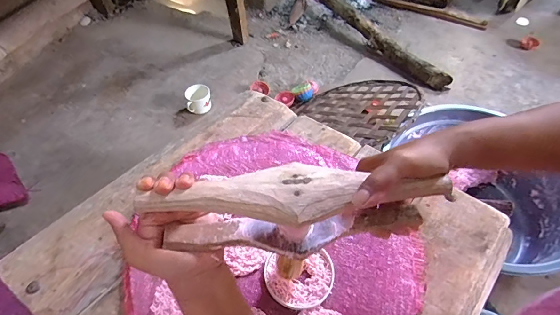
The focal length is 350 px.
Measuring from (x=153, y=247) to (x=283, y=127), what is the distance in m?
0.371

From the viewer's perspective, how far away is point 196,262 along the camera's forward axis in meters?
0.351

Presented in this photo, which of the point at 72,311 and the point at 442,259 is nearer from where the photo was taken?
the point at 72,311

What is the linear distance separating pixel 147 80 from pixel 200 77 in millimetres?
183

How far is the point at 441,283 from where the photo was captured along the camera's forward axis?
18.44 inches

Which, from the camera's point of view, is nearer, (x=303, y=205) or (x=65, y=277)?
(x=303, y=205)

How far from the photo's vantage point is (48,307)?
1.404 feet

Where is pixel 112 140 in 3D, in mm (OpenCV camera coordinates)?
(-501, -52, 1041)

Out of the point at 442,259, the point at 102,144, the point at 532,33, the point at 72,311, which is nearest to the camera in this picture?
the point at 72,311

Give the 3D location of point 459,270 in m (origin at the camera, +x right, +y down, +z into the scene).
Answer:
(0.239, 0.151, 0.479)

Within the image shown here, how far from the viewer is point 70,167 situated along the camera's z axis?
976 mm

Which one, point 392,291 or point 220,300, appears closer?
point 220,300

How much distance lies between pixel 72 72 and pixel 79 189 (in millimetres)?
556

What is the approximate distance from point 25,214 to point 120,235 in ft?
2.368

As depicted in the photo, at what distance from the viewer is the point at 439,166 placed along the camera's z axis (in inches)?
13.16

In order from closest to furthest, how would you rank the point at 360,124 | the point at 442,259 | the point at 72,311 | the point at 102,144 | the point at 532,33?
1. the point at 72,311
2. the point at 442,259
3. the point at 360,124
4. the point at 102,144
5. the point at 532,33

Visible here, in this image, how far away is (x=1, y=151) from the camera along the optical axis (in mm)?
1010

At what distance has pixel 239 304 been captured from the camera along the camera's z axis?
1.138 ft

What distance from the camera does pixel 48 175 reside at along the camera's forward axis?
961 millimetres

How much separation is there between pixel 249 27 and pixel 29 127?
876 millimetres

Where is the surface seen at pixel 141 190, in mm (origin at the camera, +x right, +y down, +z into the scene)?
(-126, 30, 320)

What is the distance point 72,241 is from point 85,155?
59.1 centimetres

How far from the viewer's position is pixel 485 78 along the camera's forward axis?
4.055 ft
